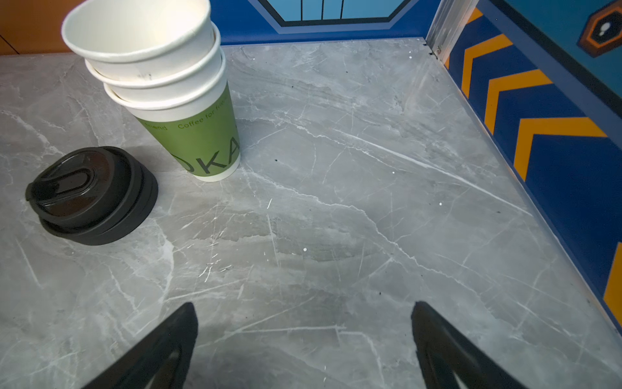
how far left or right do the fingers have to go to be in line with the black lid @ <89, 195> left by 7.3 inches
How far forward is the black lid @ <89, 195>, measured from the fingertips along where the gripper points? 4.3 inches
